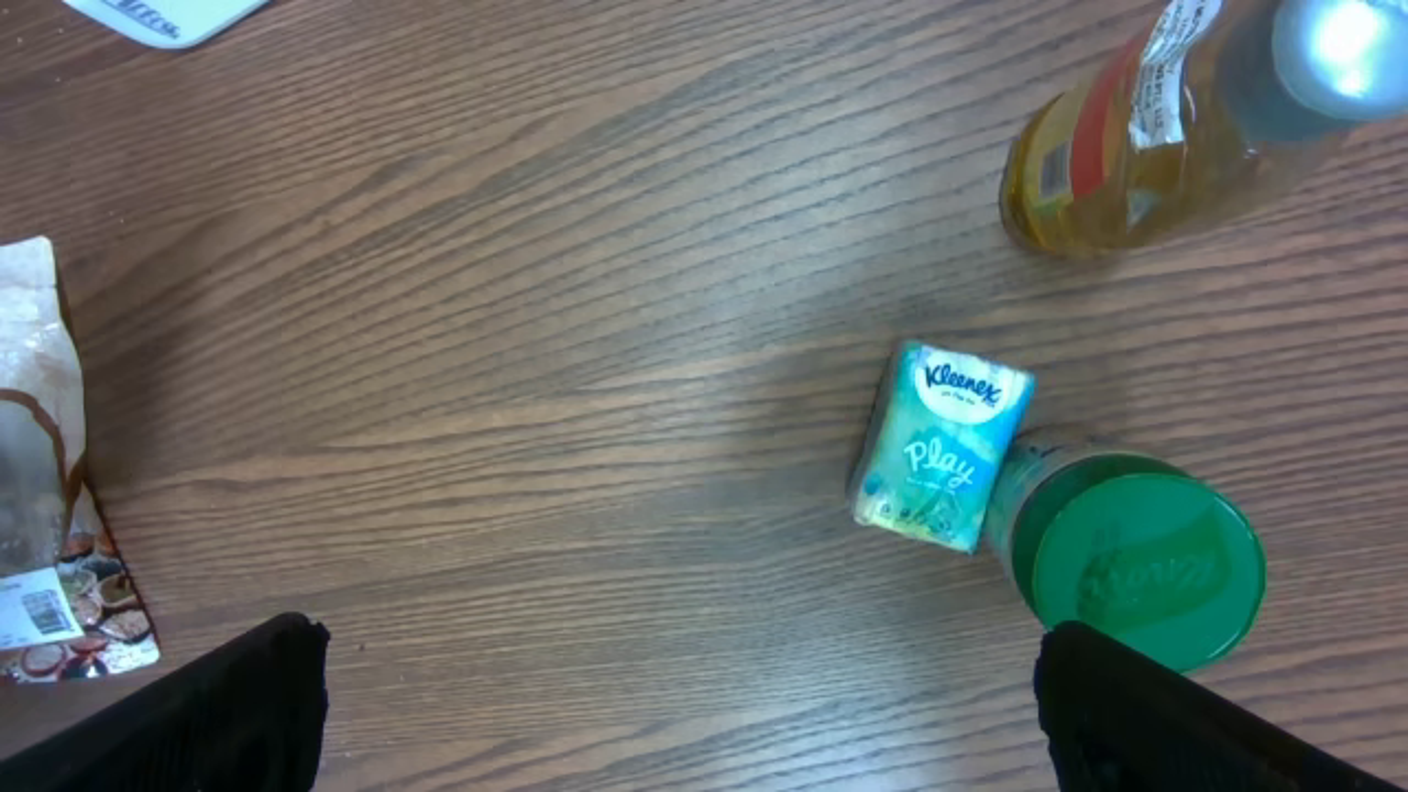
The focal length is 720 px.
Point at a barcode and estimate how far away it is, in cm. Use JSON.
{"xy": [47, 608], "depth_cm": 35.5}
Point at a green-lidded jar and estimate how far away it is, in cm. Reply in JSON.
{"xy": [1127, 548], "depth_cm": 21.4}
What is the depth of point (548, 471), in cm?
33.0
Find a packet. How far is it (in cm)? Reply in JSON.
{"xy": [951, 403], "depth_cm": 26.6}
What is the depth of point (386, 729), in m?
0.36
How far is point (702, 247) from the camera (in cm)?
30.5
